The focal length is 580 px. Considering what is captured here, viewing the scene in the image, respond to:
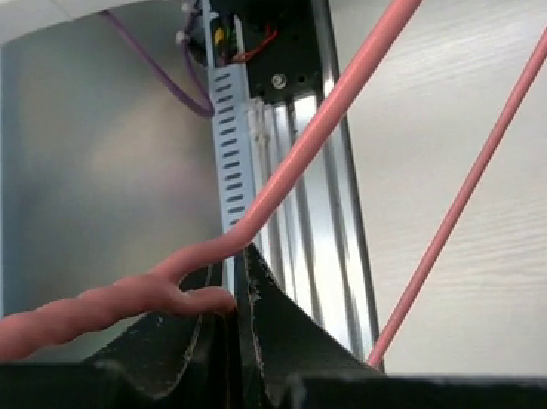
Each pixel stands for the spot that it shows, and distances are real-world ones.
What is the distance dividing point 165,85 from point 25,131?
0.230 m

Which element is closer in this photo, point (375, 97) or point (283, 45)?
point (375, 97)

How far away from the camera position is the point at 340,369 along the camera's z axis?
7.6 centimetres

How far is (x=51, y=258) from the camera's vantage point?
0.658 meters

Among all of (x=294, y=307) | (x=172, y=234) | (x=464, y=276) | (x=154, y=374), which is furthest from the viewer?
(x=172, y=234)

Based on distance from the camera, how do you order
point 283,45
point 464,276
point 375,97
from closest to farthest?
point 464,276, point 375,97, point 283,45

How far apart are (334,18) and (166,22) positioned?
19.9 cm

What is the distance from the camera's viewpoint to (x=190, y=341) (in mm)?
86

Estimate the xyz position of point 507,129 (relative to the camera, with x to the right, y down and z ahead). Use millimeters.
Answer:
(165, -53, 415)

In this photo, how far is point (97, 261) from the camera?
618 millimetres

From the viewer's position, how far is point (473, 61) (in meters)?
0.432

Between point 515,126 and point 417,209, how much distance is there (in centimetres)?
9.1

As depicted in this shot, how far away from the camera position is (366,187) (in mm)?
467

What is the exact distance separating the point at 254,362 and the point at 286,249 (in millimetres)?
418

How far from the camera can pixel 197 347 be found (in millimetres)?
83

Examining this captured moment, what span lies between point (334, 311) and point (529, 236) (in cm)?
15.5

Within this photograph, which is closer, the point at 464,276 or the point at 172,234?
the point at 464,276

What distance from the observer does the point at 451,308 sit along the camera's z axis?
424 mm

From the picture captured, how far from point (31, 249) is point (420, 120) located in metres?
0.475

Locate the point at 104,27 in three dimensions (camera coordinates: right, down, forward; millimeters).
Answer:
(-196, -206, 655)

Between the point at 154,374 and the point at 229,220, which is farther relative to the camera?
the point at 229,220

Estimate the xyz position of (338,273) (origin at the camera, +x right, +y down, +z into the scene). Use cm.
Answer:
(5.2, 5.4, 47.0)

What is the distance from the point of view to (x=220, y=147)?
0.544m
